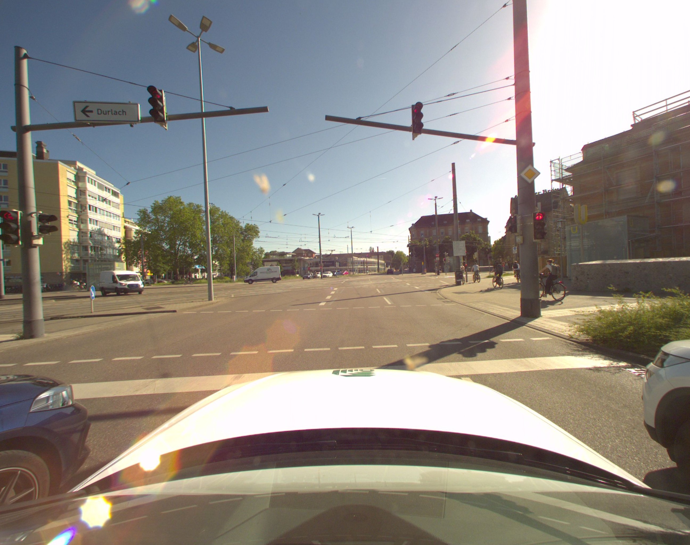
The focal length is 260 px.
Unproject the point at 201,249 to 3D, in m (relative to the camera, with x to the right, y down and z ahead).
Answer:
(-34.68, -4.97, 60.33)

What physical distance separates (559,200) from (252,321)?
32653 mm

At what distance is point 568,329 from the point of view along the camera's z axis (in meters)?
5.92

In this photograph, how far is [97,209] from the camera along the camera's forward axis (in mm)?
54040

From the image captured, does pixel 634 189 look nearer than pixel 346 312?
No

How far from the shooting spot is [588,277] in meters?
12.6

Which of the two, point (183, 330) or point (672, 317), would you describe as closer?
point (672, 317)

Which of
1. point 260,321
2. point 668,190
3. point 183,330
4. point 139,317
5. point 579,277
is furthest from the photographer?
point 668,190

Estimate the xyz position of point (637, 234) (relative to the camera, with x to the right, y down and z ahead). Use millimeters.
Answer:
(19114, -2385, 17167)

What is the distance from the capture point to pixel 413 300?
43.4 ft

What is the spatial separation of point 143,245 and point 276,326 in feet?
208

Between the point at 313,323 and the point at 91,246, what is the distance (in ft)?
221

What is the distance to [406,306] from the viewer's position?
430 inches

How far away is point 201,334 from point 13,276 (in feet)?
215

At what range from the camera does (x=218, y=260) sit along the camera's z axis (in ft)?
215

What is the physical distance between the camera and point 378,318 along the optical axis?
8265 mm

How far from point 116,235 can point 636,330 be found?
3224 inches

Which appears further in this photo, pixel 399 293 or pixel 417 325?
pixel 399 293

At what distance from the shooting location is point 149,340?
6.09 m

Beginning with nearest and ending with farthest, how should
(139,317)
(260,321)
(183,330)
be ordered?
(183,330) → (260,321) → (139,317)

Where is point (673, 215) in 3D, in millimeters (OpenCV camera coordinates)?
(26177, -4411, 20870)

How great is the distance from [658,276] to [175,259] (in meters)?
69.0

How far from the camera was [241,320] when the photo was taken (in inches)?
339
